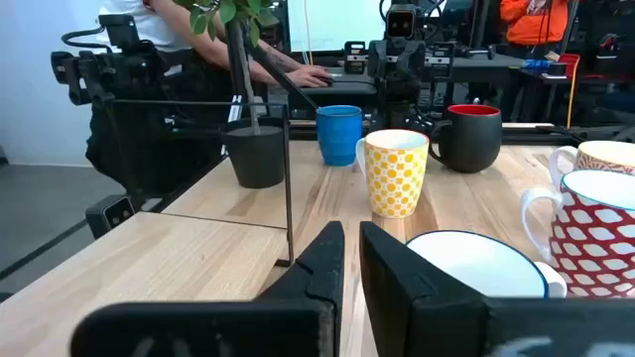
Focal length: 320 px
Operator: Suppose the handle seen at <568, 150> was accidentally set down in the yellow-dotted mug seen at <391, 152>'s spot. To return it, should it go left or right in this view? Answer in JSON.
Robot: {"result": "right"}
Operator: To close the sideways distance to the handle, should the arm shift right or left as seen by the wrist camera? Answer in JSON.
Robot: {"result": "right"}
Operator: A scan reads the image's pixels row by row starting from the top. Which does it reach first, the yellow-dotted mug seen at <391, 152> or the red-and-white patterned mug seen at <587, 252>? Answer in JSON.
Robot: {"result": "the yellow-dotted mug"}
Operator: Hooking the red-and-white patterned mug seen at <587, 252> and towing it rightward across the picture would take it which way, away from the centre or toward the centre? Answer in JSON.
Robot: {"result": "away from the centre"}
